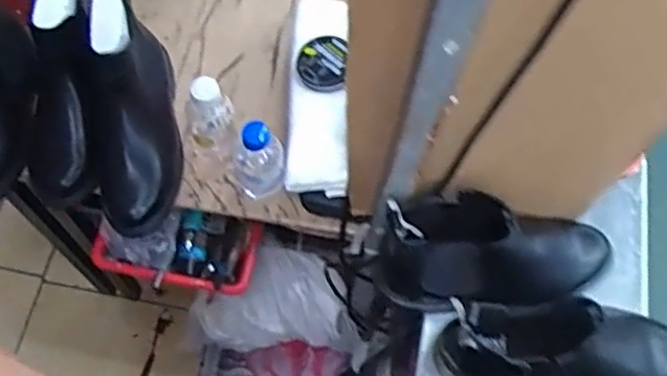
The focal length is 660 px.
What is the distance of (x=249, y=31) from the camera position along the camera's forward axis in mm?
941

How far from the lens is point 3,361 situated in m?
0.392

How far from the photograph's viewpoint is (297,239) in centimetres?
99.2

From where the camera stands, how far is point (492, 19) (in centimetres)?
39.1

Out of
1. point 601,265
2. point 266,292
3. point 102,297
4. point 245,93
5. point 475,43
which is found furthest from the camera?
point 102,297

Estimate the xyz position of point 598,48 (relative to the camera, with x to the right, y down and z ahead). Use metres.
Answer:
(0.167, -0.088, 0.426)

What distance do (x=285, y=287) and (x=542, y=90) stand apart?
0.625 meters

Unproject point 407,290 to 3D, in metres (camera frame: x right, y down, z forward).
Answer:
(0.076, 0.105, 0.683)

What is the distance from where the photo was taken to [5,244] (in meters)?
1.591

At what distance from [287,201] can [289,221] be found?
2.5 centimetres

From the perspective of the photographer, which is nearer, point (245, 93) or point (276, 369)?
point (245, 93)

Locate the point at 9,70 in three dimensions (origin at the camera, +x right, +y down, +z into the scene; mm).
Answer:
(-402, -146, 811)

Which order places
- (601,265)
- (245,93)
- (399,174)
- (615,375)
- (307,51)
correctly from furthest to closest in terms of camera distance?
(245,93) → (307,51) → (601,265) → (615,375) → (399,174)

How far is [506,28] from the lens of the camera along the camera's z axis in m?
0.402

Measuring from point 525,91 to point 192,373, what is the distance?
119.4cm

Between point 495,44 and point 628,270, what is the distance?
16.98 inches

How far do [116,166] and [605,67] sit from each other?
60.3 cm

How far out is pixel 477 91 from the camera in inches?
18.14

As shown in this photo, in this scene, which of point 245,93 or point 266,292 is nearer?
point 245,93

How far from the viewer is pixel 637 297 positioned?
0.733 m

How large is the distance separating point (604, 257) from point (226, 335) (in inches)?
24.13

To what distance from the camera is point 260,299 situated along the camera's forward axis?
3.403 ft

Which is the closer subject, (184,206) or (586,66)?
(586,66)
